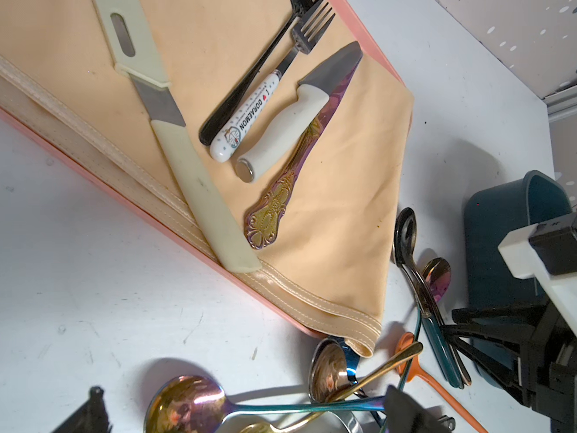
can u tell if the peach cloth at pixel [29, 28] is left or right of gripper Left, no doubt.
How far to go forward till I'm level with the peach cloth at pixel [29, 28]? 4.7 inches along the approach axis.
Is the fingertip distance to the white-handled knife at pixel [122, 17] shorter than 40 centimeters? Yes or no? yes
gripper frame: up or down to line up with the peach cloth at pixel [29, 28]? In gripper coordinates, pointing straight at the peach cloth at pixel [29, 28] requires the gripper to move up.
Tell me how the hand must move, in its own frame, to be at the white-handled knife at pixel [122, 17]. The gripper should go 2.9 inches left, 4.7 inches up and 5.8 inches forward.
